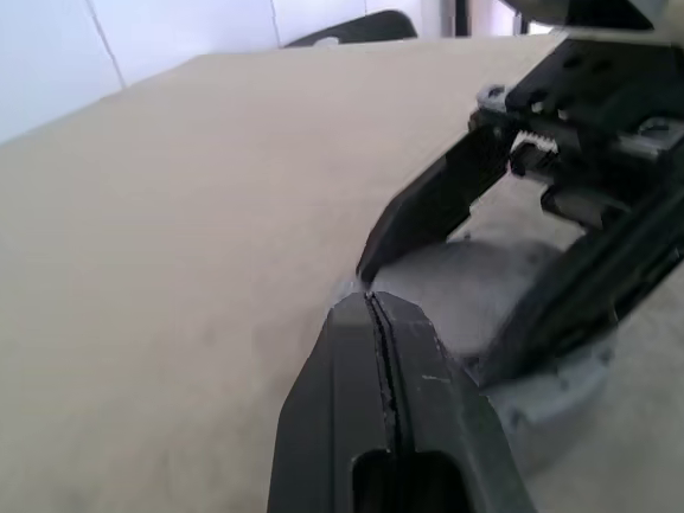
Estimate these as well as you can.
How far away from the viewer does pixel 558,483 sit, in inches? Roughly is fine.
5in.
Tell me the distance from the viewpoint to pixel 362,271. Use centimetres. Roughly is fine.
17cm.
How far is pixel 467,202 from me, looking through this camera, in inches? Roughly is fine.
7in.
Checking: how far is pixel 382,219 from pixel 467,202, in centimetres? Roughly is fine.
3cm.
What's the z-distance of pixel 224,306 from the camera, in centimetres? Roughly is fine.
22cm.
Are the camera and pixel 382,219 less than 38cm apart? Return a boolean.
True
